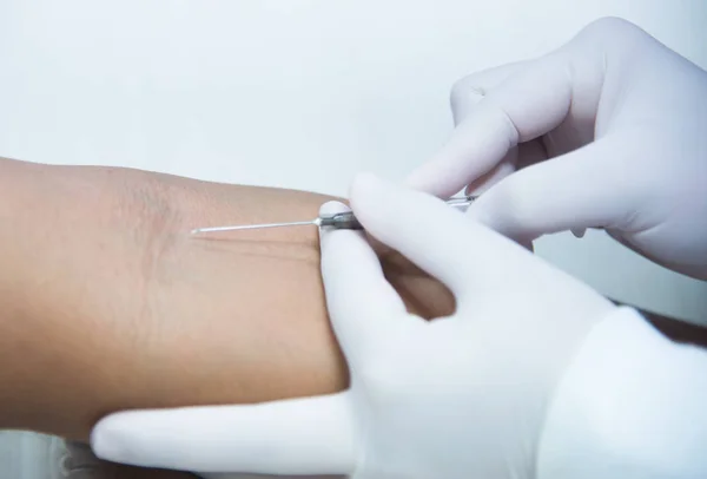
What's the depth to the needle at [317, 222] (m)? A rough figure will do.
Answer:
0.30 meters
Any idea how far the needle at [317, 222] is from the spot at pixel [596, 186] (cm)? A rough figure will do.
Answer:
8 centimeters
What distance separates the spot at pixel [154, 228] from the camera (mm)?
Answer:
298 millimeters
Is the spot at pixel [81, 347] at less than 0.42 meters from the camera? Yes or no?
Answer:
Yes
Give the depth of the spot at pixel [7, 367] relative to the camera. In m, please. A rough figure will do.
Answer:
0.27 meters
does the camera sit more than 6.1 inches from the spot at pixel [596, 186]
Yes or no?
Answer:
Yes
